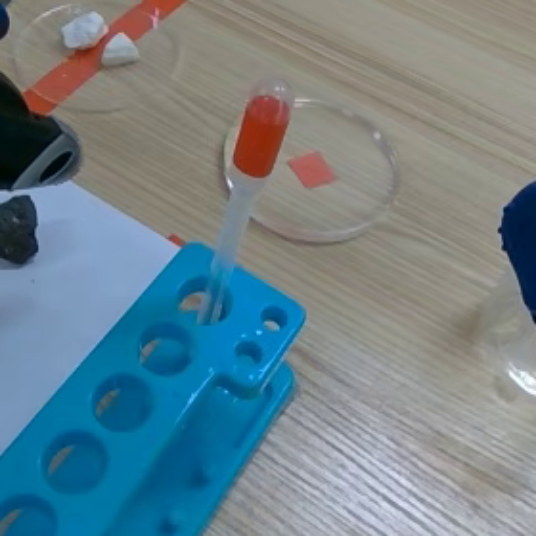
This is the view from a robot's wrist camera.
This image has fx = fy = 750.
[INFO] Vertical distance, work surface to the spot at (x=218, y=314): 7.0 cm
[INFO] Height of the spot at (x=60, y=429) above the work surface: 7.3 cm
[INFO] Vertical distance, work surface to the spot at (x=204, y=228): 0.0 cm
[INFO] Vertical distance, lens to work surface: 30.0 cm
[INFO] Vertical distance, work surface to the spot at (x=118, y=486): 7.3 cm
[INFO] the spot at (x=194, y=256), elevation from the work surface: 7.4 cm
